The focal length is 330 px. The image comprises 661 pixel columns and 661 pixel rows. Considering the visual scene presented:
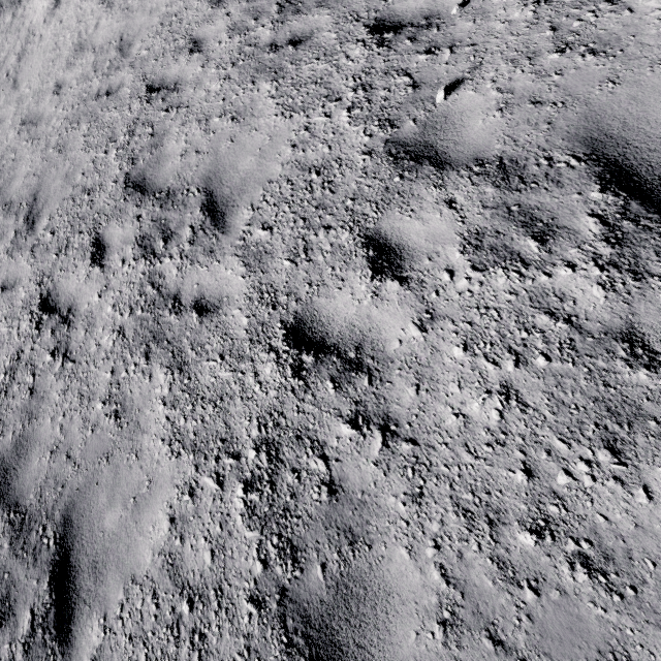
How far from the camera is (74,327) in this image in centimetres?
428

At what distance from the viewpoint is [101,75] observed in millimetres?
6773

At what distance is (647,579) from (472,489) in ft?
3.01

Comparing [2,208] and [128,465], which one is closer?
[128,465]

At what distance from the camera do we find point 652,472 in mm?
1921

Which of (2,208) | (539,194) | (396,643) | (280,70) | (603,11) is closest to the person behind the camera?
(396,643)

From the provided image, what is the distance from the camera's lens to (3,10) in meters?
10.7

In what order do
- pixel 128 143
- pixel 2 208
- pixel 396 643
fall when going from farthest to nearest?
pixel 2 208 > pixel 128 143 > pixel 396 643

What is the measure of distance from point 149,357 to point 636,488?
4.20 metres

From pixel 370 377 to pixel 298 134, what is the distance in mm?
3148

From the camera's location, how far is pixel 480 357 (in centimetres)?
246

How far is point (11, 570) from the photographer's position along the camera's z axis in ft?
10.6

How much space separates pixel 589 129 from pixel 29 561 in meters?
6.43

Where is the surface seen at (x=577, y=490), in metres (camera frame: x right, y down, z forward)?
(1.50, 0.97, 2.01)

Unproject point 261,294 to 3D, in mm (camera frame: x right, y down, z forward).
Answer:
(-704, -365, 3389)

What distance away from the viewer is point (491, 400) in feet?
7.67

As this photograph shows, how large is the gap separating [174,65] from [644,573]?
8.46m

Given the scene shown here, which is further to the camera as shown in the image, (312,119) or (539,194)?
(312,119)

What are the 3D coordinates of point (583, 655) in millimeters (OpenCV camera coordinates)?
(1347, 1732, 1763)

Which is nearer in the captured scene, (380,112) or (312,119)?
(380,112)

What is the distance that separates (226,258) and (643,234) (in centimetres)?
368

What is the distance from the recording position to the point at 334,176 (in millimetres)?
3590

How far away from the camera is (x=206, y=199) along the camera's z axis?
13.9 ft
